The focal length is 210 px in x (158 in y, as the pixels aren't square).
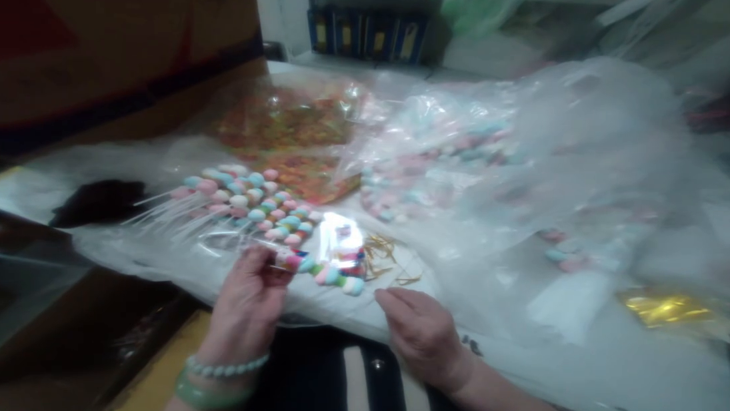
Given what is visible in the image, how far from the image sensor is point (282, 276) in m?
0.28

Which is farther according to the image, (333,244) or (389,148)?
(389,148)

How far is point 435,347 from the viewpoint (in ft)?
0.65

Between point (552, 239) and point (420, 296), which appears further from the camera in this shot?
point (552, 239)

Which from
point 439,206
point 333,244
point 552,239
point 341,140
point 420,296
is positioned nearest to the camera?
point 420,296

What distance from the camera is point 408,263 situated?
14.84 inches

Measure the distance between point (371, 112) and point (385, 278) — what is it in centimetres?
49.0

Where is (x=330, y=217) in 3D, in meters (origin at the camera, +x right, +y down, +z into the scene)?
(-0.072, 0.032, 0.425)

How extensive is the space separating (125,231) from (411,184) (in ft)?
1.73

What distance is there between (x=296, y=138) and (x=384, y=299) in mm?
560

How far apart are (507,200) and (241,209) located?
49.5 centimetres

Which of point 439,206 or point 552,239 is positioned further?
point 552,239

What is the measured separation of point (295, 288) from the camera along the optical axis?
328 millimetres

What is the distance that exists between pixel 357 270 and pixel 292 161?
36.7cm

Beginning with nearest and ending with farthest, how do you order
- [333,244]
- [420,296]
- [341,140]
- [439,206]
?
1. [420,296]
2. [439,206]
3. [333,244]
4. [341,140]

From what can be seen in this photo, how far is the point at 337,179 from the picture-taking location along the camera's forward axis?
44.6 cm

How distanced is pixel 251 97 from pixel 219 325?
2.125 feet

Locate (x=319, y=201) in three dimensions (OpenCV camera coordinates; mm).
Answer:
(-96, -12, 440)

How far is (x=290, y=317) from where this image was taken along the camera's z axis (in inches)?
11.99

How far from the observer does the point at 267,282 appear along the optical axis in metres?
0.25

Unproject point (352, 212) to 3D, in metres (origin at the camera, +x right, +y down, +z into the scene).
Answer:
(-0.026, 0.021, 0.436)

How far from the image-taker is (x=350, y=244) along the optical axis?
0.38 m

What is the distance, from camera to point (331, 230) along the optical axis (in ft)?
1.32
